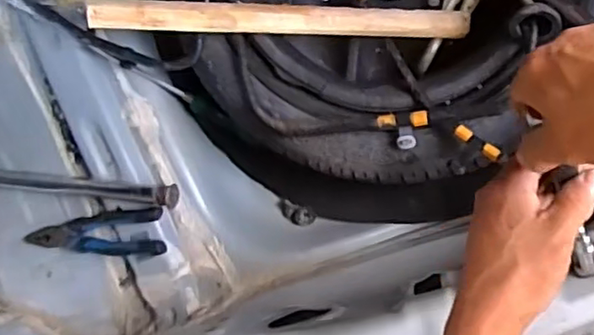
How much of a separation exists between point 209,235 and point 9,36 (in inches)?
14.21

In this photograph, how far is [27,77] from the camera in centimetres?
83.5

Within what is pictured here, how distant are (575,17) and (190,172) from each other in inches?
19.64

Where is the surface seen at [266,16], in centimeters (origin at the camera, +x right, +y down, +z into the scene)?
(-3.4, -17.3, 70.4)

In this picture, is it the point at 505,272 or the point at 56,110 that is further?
the point at 56,110

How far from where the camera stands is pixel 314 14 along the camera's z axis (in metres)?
0.71

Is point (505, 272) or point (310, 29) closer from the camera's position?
point (505, 272)

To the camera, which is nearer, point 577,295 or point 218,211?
point 577,295

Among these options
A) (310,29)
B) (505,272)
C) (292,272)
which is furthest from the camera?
(292,272)

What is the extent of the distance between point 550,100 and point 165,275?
593 mm

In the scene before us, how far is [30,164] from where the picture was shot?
2.820 feet

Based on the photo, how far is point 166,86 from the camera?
0.82 m

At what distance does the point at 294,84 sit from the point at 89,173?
0.945 ft

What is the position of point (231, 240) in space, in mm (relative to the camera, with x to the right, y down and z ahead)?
(-80, 88, 827)

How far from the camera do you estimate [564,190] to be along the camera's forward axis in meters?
0.40

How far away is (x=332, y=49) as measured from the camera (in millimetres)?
792

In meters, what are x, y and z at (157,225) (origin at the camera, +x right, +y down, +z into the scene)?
(-0.169, 0.067, 0.811)

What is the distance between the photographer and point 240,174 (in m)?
0.86

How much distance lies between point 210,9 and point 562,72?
47.4 cm

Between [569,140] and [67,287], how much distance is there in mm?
725

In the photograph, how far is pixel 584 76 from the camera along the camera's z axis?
1.002ft

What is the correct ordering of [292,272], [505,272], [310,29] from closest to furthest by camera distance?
[505,272], [310,29], [292,272]

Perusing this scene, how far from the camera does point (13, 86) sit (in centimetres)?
84.7
